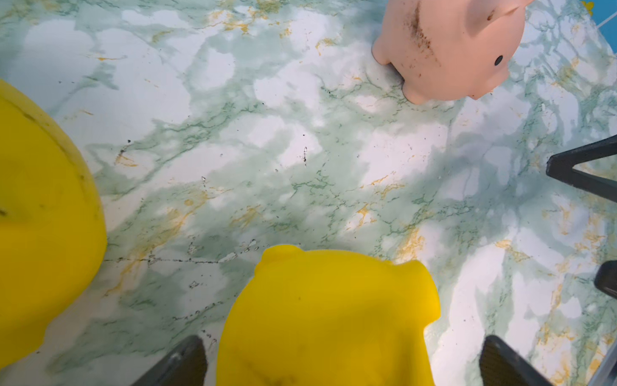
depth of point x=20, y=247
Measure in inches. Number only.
4.2

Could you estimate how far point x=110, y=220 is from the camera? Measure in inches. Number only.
7.3

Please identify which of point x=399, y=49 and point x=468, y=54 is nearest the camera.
point x=468, y=54

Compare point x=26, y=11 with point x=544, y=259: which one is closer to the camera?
point x=26, y=11

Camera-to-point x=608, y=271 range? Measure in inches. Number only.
4.6

